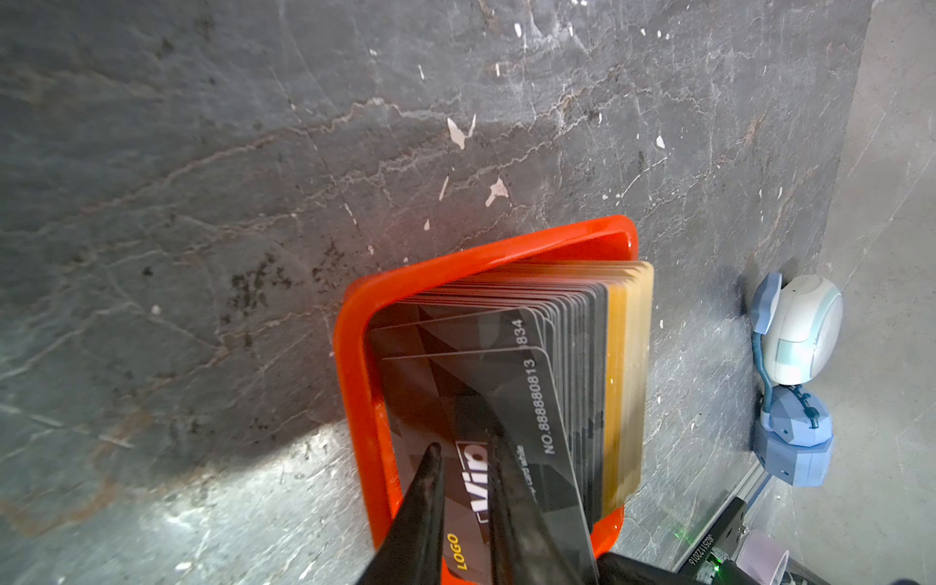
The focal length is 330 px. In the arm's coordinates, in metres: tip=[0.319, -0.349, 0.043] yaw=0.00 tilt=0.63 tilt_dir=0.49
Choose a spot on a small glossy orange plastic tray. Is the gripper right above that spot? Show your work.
Small glossy orange plastic tray: at (602, 238)
Where the gripper would land: (455, 454)
Offset right in the image ≈ 0.051 m
Offset up in the image ≈ 0.059 m
Image right, in the arm's axes = (cos(yaw), sin(yaw)) = (cos(0.00), sin(0.00)) = (1.000, 0.000)
Image up, in the arm's axes = (-sin(yaw), cos(yaw)) = (0.000, 1.000)
Move = offset right × image right + offset up × image up = 0.051 × (1.000, 0.000) + 0.059 × (0.000, 1.000) = (0.051, 0.059) m
Target = tip + move = (0.319, -0.349) + (0.051, 0.059) = (0.370, -0.290) m
Distance to move = √(0.051² + 0.059²) = 0.078 m
Lined up (within 0.02 m)? 0.078 ≥ 0.02, so no
